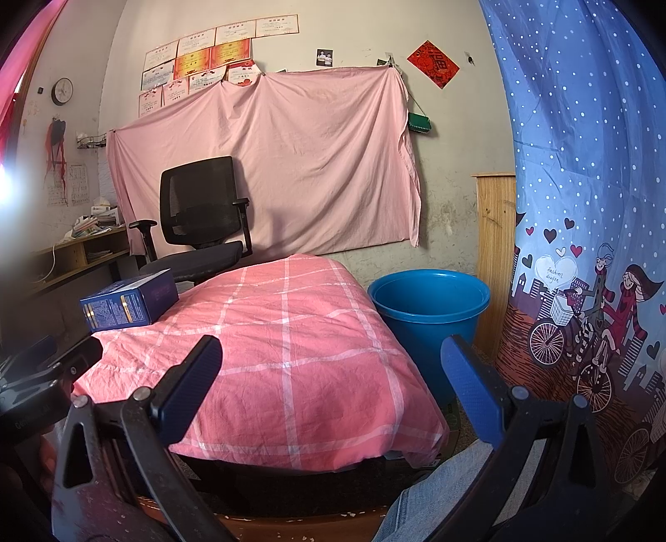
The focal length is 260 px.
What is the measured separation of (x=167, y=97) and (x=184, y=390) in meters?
1.873

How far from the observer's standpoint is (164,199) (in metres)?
1.173

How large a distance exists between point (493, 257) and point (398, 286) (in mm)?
472

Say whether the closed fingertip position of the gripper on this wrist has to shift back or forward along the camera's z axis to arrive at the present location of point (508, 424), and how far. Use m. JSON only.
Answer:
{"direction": "back", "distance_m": 0.079}

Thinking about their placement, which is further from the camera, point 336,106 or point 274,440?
point 336,106

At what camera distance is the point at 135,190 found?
122.4cm

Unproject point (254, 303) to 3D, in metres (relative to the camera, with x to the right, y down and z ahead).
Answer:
(-0.124, 0.061, 0.414)

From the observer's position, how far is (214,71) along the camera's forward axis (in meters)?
1.153

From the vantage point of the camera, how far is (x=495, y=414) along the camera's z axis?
0.055 meters

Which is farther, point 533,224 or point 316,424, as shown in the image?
point 533,224

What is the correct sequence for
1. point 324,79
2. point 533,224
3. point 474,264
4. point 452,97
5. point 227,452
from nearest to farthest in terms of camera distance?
point 227,452 < point 533,224 < point 324,79 < point 452,97 < point 474,264

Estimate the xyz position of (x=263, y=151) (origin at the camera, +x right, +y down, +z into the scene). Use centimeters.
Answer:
(-36.4, -65.3, 131.5)

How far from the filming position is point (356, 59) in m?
1.241

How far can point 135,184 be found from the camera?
121.4cm

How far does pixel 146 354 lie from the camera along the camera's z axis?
0.932 ft

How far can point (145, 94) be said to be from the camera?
1.114 metres

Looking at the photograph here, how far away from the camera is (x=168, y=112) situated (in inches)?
45.12

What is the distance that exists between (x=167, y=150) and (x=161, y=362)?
1456mm

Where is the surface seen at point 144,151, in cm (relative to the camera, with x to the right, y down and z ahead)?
(-115.0, -72.0, 117.7)

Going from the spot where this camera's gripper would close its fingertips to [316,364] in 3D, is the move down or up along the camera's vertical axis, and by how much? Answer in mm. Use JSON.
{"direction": "down", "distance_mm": 65}

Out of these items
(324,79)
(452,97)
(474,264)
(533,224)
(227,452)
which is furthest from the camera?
(474,264)

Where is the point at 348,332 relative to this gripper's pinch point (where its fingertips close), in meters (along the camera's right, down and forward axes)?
(0.024, 0.045, 0.178)

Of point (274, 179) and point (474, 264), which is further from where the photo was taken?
point (474, 264)

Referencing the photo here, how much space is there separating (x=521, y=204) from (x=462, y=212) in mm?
1305

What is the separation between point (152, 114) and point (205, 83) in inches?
15.29

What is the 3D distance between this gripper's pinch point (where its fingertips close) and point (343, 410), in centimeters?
12.6

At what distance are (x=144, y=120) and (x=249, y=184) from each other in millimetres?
909
